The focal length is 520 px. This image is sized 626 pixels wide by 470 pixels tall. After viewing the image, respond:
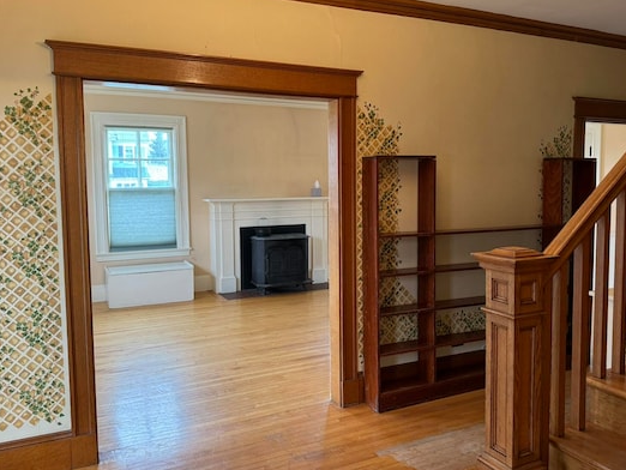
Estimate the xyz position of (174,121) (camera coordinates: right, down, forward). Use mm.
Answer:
(-1859, -1524, 7018)

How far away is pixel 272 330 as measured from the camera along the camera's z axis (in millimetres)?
5497

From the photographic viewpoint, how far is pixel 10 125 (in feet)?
8.80

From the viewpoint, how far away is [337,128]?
3.47m

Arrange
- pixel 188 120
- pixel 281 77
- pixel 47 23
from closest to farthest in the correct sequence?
1. pixel 47 23
2. pixel 281 77
3. pixel 188 120

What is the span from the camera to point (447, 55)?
150 inches

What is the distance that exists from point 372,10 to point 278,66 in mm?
819

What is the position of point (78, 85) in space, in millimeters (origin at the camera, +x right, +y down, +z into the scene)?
(-1249, -797, 2788)

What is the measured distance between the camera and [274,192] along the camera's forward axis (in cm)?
774

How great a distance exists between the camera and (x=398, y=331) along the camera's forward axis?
3845 millimetres

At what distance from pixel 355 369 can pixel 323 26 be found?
232 centimetres

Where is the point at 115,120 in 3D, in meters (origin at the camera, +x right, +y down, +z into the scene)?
(-2.53, -1.47, 6.70)

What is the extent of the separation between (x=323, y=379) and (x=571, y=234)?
254 centimetres

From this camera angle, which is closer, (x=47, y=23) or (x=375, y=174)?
(x=47, y=23)

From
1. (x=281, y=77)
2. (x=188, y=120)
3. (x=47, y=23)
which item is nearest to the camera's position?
(x=47, y=23)

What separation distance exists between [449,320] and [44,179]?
2.94 meters

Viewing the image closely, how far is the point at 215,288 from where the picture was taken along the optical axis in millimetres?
7399

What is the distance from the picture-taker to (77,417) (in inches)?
114

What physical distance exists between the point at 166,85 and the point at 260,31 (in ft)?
2.23

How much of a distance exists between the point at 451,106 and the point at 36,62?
8.96 ft

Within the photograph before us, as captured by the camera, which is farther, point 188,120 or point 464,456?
point 188,120

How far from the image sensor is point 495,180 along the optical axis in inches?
162

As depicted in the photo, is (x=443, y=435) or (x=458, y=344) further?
(x=458, y=344)
